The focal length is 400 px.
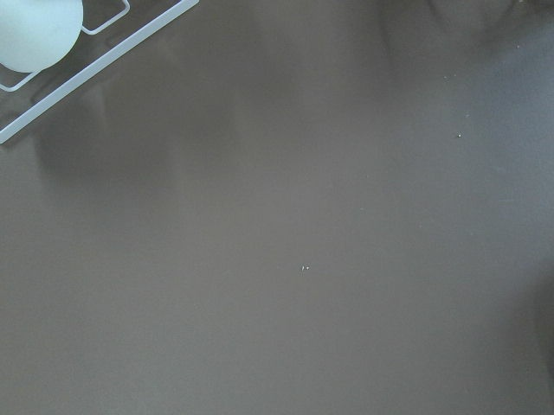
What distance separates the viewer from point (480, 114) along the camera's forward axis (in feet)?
1.139

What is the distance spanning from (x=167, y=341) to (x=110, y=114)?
20.8cm

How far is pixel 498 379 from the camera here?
1.112 feet

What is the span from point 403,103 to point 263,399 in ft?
0.930

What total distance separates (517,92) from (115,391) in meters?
0.435

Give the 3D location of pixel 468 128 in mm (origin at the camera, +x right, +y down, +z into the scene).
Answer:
(165, -70, 347)

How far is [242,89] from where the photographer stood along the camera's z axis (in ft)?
1.170

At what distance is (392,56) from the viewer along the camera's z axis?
35.2 centimetres

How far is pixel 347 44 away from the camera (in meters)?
0.354

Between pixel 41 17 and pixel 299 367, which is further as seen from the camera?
pixel 299 367

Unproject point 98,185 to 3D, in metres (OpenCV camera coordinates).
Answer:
(-0.160, -0.022, 0.359)

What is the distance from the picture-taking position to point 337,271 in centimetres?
34.8

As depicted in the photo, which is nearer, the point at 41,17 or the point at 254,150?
the point at 41,17

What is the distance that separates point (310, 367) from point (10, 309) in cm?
27.1

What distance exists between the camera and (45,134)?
14.30 inches

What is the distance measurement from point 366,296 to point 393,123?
152mm

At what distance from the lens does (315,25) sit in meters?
0.356

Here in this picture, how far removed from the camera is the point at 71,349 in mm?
355

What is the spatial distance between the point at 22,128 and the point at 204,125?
16.8cm

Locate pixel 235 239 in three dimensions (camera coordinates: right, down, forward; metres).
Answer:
(-0.037, 0.026, 0.352)
